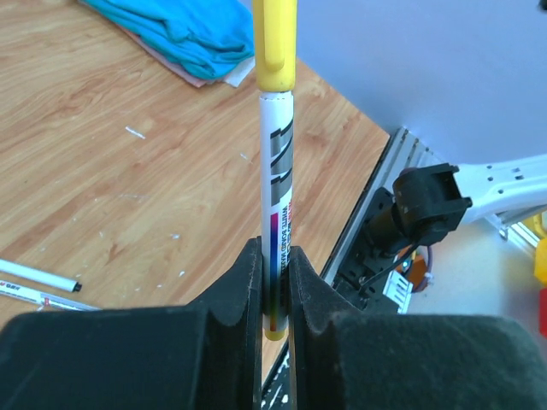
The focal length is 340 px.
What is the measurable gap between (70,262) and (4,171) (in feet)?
0.38

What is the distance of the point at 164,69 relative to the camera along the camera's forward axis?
1.579ft

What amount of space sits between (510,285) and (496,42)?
43.1cm

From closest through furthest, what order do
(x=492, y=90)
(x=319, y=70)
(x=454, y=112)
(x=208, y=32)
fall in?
(x=208, y=32), (x=492, y=90), (x=454, y=112), (x=319, y=70)

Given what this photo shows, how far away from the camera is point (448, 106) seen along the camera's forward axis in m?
0.64

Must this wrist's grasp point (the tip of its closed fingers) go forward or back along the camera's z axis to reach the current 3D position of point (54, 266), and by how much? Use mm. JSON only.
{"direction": "forward", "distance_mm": 157}

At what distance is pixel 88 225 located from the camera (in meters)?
0.34

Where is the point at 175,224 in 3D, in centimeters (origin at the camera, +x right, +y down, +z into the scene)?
(-11.7, 1.8, 37.9)

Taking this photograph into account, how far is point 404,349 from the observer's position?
0.106ft

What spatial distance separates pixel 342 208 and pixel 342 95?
1.053 ft

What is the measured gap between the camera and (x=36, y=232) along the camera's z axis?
31.3cm

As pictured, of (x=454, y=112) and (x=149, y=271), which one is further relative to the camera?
(x=454, y=112)

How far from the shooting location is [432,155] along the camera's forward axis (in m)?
0.71

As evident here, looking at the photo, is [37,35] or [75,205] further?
[37,35]

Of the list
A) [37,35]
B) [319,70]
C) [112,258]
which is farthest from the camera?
[319,70]

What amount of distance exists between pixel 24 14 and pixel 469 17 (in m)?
0.65

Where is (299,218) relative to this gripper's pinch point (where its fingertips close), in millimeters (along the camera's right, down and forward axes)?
(30, -4, 316)

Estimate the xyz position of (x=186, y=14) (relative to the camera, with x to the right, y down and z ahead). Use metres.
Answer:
(-0.145, -0.306, 0.520)

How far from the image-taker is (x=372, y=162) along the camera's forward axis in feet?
1.98

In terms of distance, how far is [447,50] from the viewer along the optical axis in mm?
582

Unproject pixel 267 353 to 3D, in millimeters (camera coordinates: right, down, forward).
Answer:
(-13, 157, 359)

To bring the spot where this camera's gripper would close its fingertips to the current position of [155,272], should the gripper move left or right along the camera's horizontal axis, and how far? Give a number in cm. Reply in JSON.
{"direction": "left", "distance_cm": 12.7}

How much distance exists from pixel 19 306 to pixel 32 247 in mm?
54

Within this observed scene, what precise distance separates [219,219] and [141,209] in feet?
0.29

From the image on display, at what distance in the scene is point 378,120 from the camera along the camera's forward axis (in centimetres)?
72.5

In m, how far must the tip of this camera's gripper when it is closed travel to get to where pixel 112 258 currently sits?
0.25

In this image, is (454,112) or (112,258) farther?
(454,112)
